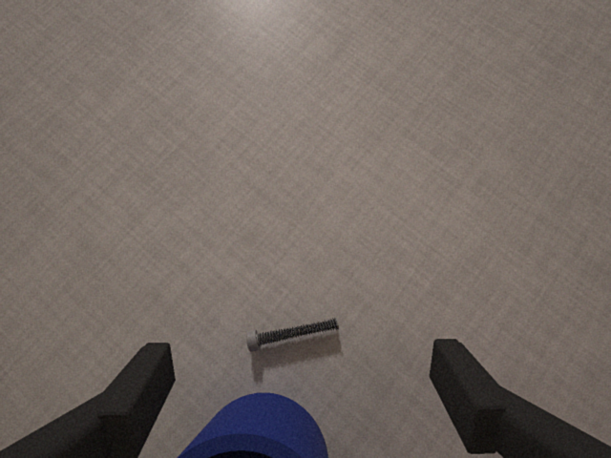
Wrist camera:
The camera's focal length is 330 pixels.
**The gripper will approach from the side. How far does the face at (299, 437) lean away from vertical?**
0 degrees

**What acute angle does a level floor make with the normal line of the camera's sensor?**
76 degrees

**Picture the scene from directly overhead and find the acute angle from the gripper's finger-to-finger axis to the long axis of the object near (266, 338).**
10 degrees

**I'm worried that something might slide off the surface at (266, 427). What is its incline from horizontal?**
90 degrees

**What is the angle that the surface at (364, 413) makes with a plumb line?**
90 degrees

